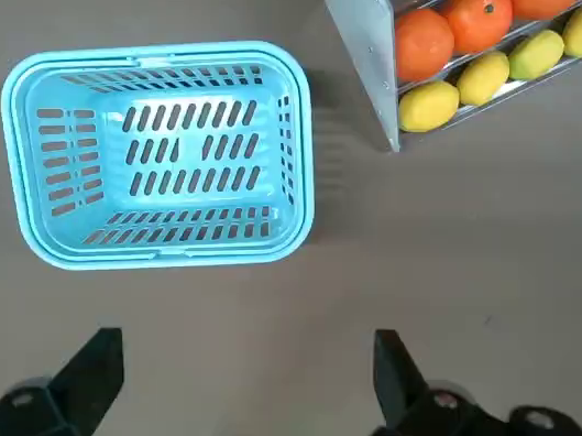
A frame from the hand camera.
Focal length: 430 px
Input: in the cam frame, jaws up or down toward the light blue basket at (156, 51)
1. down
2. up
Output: 2.
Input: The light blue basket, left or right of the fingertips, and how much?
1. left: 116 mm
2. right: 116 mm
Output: 1.
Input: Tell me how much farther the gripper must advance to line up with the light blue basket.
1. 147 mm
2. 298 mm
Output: 2.
